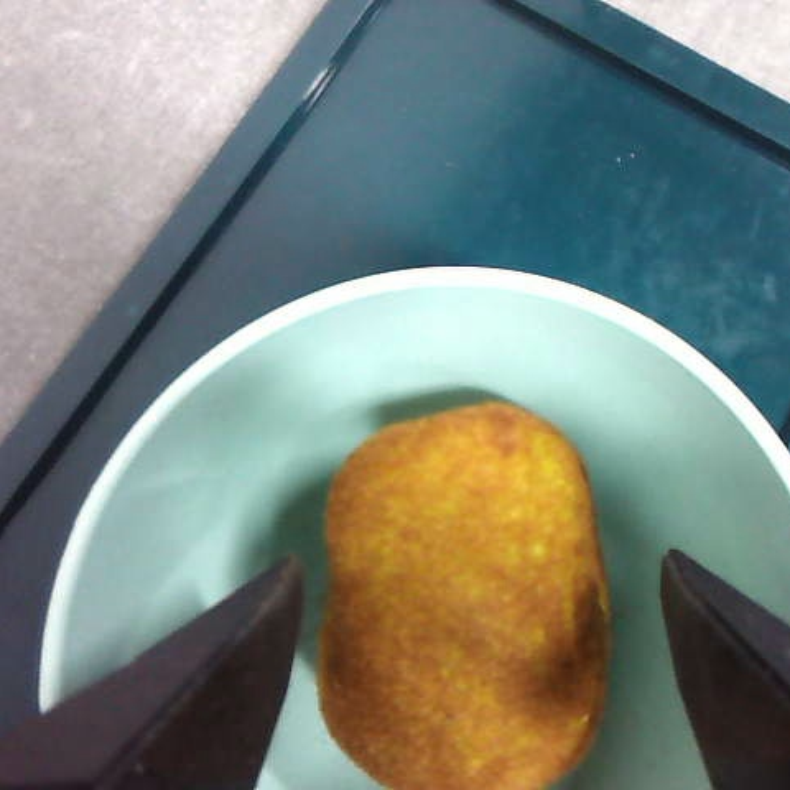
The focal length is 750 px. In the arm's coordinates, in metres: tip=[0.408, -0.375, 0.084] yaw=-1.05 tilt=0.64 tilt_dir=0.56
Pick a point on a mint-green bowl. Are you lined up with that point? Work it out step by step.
Mint-green bowl: pixel (687, 446)
Where the gripper would land if lowered straight down: (491, 576)
Gap right in the picture ~ 0.035 m
Gap up in the picture ~ 0.023 m
Picture right, in the arm's axes = (cos(yaw), sin(yaw)) = (cos(-1.05), sin(-1.05)) = (0.498, -0.867)
Picture up, in the arm's axes = (-sin(yaw), cos(yaw)) = (0.867, 0.498)
Move = gap right * picture right + gap up * picture up = 0.035 * (0.498, -0.867) + 0.023 * (0.867, 0.498) = (0.037, -0.019) m
New position = tip + move = (0.408, -0.375) + (0.037, -0.019) = (0.445, -0.394) m
Distance to move = sqrt(0.037**2 + (-0.019)**2) = 0.042 m
Lined up (within 0.02 m)? 0.042 >= 0.02, so no
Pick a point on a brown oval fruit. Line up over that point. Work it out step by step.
Brown oval fruit: pixel (464, 601)
Where the gripper would land if lowered straight down: (491, 576)
Gap right in the picture ~ -0.005 m
Gap up in the picture ~ -0.004 m
Picture right, in the arm's axes = (cos(yaw), sin(yaw)) = (cos(-1.05), sin(-1.05)) = (0.498, -0.867)
Picture up, in the arm's axes = (-sin(yaw), cos(yaw)) = (0.867, 0.498)
Move = gap right * picture right + gap up * picture up = -0.005 * (0.498, -0.867) + (-0.004) * (0.867, 0.498) = (-0.006, 0.002) m
New position = tip + move = (0.408, -0.375) + (-0.006, 0.002) = (0.402, -0.373) m
Distance to move = sqrt((-0.006)**2 + 0.002**2) = 0.006 m
Lined up to begin with (within 0.02 m)? 0.006 < 0.02, so yes
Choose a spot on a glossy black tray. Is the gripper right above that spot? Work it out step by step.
Glossy black tray: pixel (604, 165)
Where the gripper would land if lowered straight down: (491, 576)
Gap right in the picture ~ 0.029 m
Gap up in the picture ~ 0.105 m
Picture right, in the arm's axes = (cos(yaw), sin(yaw)) = (cos(-1.05), sin(-1.05)) = (0.498, -0.867)
Picture up, in the arm's axes = (-sin(yaw), cos(yaw)) = (0.867, 0.498)
Move = gap right * picture right + gap up * picture up = 0.029 * (0.498, -0.867) + 0.105 * (0.867, 0.498) = (0.105, 0.027) m
New position = tip + move = (0.408, -0.375) + (0.105, 0.027) = (0.513, -0.348) m
Distance to move = sqrt(0.105**2 + 0.027**2) = 0.108 m
Lined up (within 0.02 m)? 0.108 >= 0.02, so no
